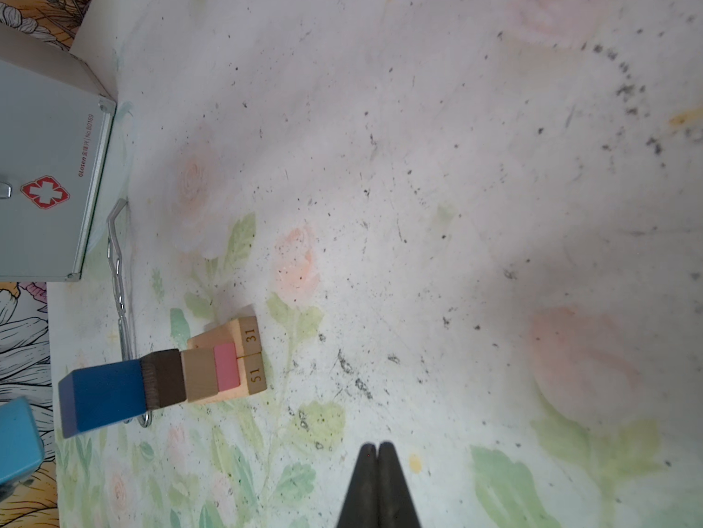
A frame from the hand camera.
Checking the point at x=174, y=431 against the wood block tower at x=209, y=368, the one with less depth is the wood block tower at x=209, y=368.
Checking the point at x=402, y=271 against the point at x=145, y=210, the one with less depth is the point at x=402, y=271.
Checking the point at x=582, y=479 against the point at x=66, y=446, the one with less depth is the point at x=582, y=479.
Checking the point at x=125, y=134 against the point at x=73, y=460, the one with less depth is the point at x=125, y=134.
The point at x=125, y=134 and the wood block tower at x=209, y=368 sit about 322mm from each other.
